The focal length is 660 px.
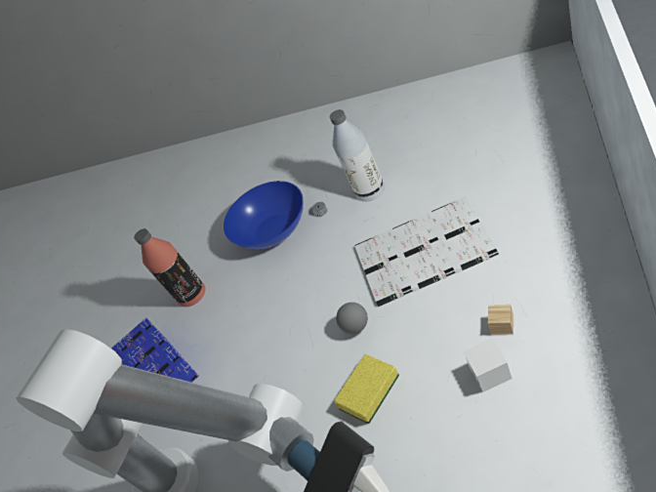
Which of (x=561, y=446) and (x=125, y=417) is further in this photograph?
(x=561, y=446)

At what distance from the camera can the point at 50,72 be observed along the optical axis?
1.668 meters

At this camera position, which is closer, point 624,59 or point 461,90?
point 624,59

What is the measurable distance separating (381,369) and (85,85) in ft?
3.664

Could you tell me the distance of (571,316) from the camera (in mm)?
1052

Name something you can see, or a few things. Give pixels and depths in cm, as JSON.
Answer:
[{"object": "bowl", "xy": [265, 215], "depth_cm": 147.7}, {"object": "cube", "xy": [500, 319], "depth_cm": 105.3}, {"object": "ball", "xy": [351, 317], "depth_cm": 114.4}, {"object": "block", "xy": [487, 364], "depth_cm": 99.5}]

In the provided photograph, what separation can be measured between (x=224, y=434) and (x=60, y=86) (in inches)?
46.11

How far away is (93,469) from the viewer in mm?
968

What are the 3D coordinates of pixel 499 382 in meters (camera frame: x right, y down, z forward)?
(0.264, 0.210, 1.016)

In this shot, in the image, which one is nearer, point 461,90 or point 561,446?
point 561,446

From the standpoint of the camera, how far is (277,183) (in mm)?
1456

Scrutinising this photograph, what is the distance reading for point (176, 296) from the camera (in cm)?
135.8

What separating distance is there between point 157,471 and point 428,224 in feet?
2.148

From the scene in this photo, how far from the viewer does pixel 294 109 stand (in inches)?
67.00

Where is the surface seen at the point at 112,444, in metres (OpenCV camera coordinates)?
(-0.306, 0.282, 0.938)

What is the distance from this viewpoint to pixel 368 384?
1.073 metres

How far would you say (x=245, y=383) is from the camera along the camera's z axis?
1200 millimetres

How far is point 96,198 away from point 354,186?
798 mm
